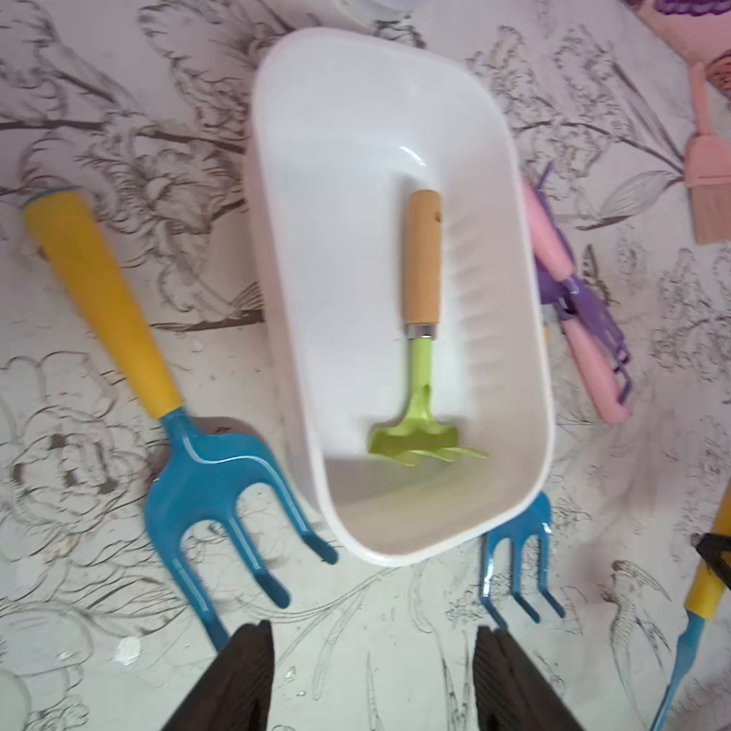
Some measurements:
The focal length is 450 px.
(1) How far is the green rake near (x=420, y=392) laterally from where the fingertips are (cm)?
Solution: right: 2.9 cm
